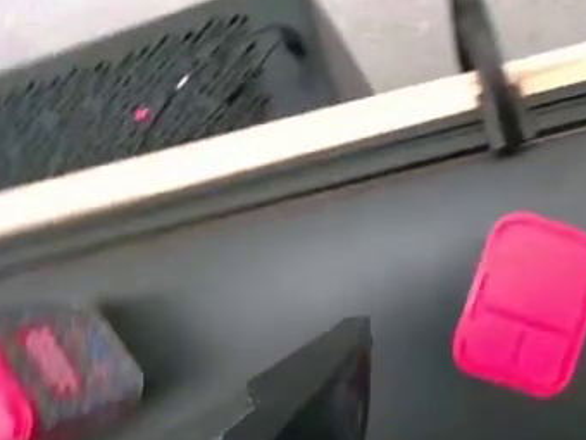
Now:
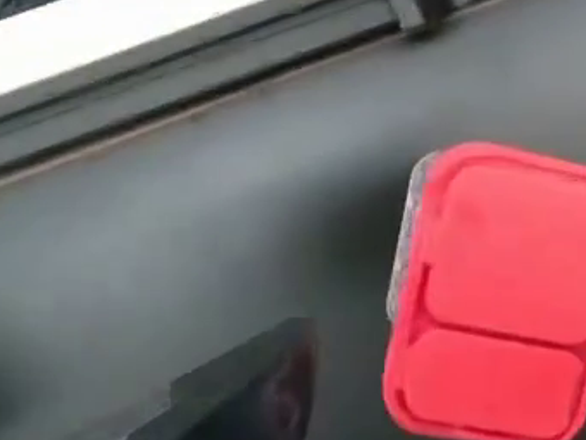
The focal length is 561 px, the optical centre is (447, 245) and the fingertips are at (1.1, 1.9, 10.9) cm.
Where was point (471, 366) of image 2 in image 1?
[504, 336]
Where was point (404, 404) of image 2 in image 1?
[464, 353]
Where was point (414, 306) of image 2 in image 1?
[476, 296]
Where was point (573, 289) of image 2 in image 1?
[565, 297]
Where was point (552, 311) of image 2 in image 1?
[553, 310]
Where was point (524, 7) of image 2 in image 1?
[573, 143]
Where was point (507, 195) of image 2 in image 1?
[532, 242]
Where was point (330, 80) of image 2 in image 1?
[441, 176]
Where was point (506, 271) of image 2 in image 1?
[528, 283]
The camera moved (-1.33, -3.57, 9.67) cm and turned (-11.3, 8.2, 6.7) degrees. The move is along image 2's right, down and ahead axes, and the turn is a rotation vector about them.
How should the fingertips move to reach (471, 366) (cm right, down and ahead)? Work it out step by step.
Match in image 1: (504, 336)
Lens distortion: small
Without the rotation = (504, 336) rotated by (11.3, -8.2, -6.7) degrees = (427, 222)
Shift in y = 222 - 366 = -144 px
Pixels from centre = 222 - 245 = -23 px
Depth = (focal length * move down - pixels from centre * move ahead) / shift = (561 * (-3.57) - (-23) * 9.67) / (-144) = (-2002.77 - (-222.41)) / (-144) = -1780.36 / (-144) = 12.4 cm
Right of the camera = (x - centre x) * depth / focal length = (471 - 447) * 12.4 / 561 = 0.5 cm
Down from the camera = (y - centre y) * depth / focal length = (366 - 245) * 12.4 / 561 = 2.7 cm
Offset = (right, down, depth) - fingertips = (0.5, 2.7, 12.4) - (1.1, 1.9, 10.9) = (-0.6, 0.8, 1.5) cm
Is that point where the fingertips would close? maybe
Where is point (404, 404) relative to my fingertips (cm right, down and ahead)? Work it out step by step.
Match in image 1: (464, 353)
Lens distortion: small
Without the rotation = (464, 353) rotated by (11.3, -8.2, -6.7) degrees = (390, 243)
Shift in y = 243 - 404 = -161 px
Pixels from centre = 243 - 245 = -2 px
Depth = (focal length * move down - pixels from centre * move ahead) / shift = (561 * (-3.57) - (-2) * 9.67) / (-161) = (-2002.77 - (-19.34)) / (-161) = -1983.43 / (-161) = 12.3 cm
Right of the camera = (x - centre x) * depth / focal length = (404 - 447) * 12.3 / 561 = -0.9 cm
Down from the camera = (y - centre y) * depth / focal length = (404 - 245) * 12.3 / 561 = 3.5 cm
Offset = (right, down, depth) - fingertips = (-0.9, 3.5, 12.3) - (1.1, 1.9, 10.9) = (-2.0, 1.6, 1.4) cm
Is that point where the fingertips would close? no
